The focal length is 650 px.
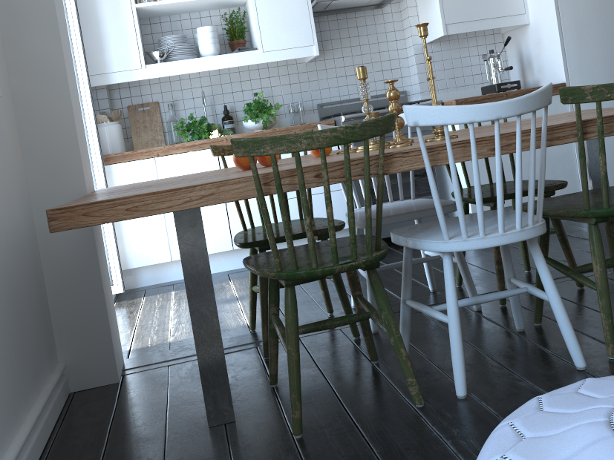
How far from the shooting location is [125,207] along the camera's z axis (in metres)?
1.72

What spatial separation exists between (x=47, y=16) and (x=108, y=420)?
142 cm

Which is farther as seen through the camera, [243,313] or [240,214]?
[243,313]

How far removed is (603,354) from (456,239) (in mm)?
616

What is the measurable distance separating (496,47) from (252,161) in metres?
3.72

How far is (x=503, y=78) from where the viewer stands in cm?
490

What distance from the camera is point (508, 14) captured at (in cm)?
445

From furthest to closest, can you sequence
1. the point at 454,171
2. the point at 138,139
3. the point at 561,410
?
the point at 138,139, the point at 454,171, the point at 561,410

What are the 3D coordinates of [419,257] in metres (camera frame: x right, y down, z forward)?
(0.65, 0.15, 3.85)

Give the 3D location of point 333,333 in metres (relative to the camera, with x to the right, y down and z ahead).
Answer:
(0.11, 0.41, 2.68)

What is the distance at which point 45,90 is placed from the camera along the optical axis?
7.65 ft

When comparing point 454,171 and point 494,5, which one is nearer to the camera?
point 454,171

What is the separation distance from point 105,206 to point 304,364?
1.01m

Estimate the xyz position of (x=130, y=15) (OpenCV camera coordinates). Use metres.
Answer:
(-1.15, -1.39, 4.11)

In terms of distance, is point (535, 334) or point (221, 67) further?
point (221, 67)

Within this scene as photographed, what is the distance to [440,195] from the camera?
14.3ft

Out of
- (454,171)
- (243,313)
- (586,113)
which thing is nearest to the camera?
(454,171)

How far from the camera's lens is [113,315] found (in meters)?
2.61

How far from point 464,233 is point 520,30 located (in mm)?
3295

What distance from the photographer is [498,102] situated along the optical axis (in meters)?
1.75

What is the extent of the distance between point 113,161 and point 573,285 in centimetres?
273

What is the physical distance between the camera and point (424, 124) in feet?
5.87

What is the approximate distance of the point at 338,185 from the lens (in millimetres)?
4371
